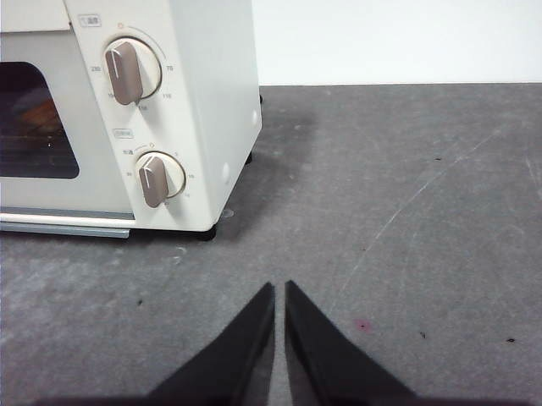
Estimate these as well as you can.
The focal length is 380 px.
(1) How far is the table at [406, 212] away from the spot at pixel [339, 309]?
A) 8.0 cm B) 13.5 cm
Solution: B
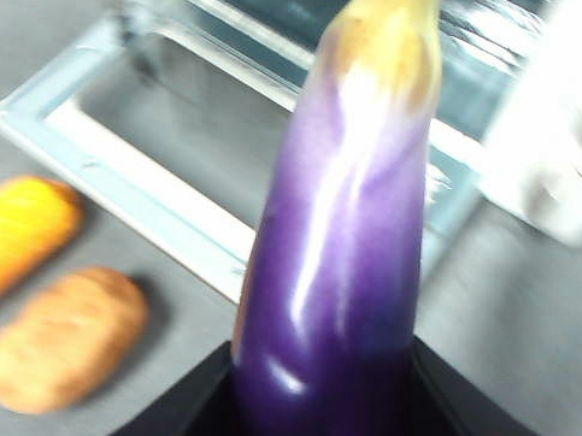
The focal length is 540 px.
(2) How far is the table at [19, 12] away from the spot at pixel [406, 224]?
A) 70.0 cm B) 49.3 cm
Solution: B
